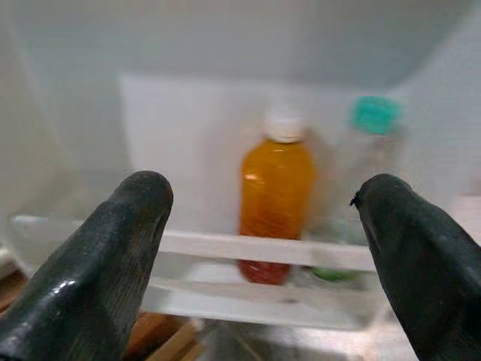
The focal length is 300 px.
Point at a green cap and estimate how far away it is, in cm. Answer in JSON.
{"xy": [376, 113], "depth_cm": 18.6}
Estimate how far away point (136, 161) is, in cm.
27.1
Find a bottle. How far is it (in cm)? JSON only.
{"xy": [278, 168], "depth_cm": 20.5}
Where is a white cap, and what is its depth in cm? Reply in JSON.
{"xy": [284, 125], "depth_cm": 19.6}
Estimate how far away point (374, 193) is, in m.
0.089
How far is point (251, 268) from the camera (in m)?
0.267
